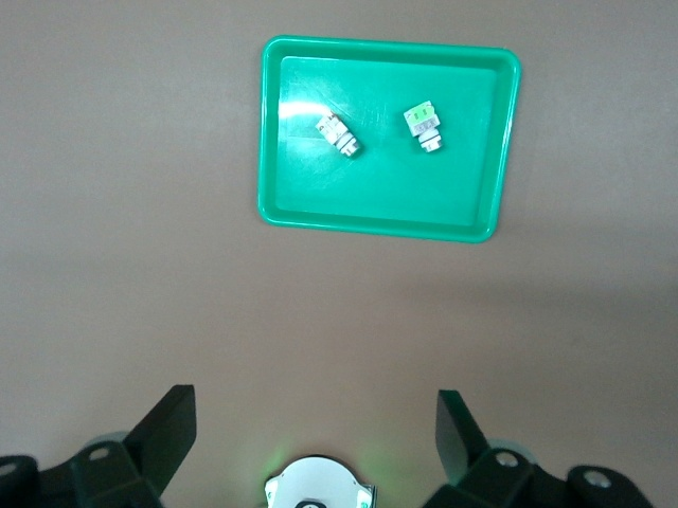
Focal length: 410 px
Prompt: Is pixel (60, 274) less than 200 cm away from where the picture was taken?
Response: yep

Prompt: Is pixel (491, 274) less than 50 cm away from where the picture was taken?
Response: nope

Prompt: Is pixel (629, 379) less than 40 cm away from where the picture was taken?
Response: nope

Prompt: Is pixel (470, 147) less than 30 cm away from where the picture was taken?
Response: nope

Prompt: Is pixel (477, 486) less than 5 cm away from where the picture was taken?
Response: nope

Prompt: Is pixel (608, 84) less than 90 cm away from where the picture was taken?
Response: yep

